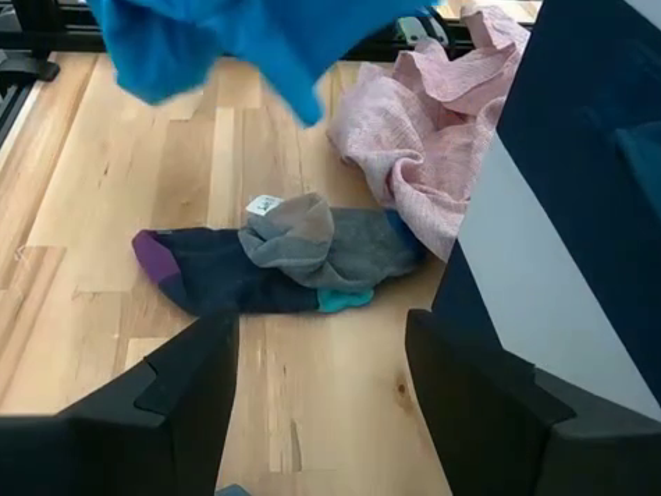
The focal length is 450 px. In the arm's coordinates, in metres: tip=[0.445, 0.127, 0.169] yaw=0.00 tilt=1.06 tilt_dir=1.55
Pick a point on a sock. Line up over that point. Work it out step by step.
Sock: at (195, 264)
Spot straight below the gripper: (294, 488)
Gap right in the picture ≈ -0.068 m
Gap up in the picture ≈ 0.139 m
Picture right, in the arm's axes = (cos(yaw), sin(yaw)) = (cos(0.00), sin(0.00)) = (1.000, 0.000)
Picture up, in the arm's axes = (-sin(yaw), cos(yaw)) = (0.000, 1.000)
Move = gap right × picture right + gap up × picture up = -0.068 × (1.000, 0.000) + 0.139 × (0.000, 1.000) = (-0.068, 0.139) m
New position = tip + move = (0.445, 0.127) + (-0.068, 0.139) = (0.377, 0.266) m
Distance to move = √((-0.068)² + 0.139²) = 0.155 m
Lined up before the move (within 0.02 m)? 0.155 ≥ 0.02, so no
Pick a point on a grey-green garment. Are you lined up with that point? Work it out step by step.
Grey-green garment: at (338, 247)
Spot straight below the gripper: (294, 488)
Gap right in the picture ≈ 0.032 m
Gap up in the picture ≈ 0.143 m
Picture right, in the arm's axes = (cos(yaw), sin(yaw)) = (cos(0.00), sin(0.00)) = (1.000, 0.000)
Picture up, in the arm's axes = (-sin(yaw), cos(yaw)) = (0.000, 1.000)
Move = gap right × picture right + gap up × picture up = 0.032 × (1.000, 0.000) + 0.143 × (0.000, 1.000) = (0.032, 0.143) m
New position = tip + move = (0.445, 0.127) + (0.032, 0.143) = (0.477, 0.270) m
Distance to move = √(0.032² + 0.143²) = 0.147 m
Lined up (within 0.02 m)? 0.147 ≥ 0.02, so no
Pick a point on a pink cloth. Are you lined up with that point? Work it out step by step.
Pink cloth: at (418, 113)
Spot straight below the gripper: (294, 488)
Gap right in the picture ≈ 0.113 m
Gap up in the picture ≈ 0.290 m
Picture right, in the arm's axes = (cos(yaw), sin(yaw)) = (cos(0.00), sin(0.00)) = (1.000, 0.000)
Picture up, in the arm's axes = (-sin(yaw), cos(yaw)) = (0.000, 1.000)
Move = gap right × picture right + gap up × picture up = 0.113 × (1.000, 0.000) + 0.290 × (0.000, 1.000) = (0.113, 0.290) m
New position = tip + move = (0.445, 0.127) + (0.113, 0.290) = (0.558, 0.417) m
Distance to move = √(0.113² + 0.290²) = 0.311 m
Lined up (within 0.02 m)? 0.311 ≥ 0.02, so no
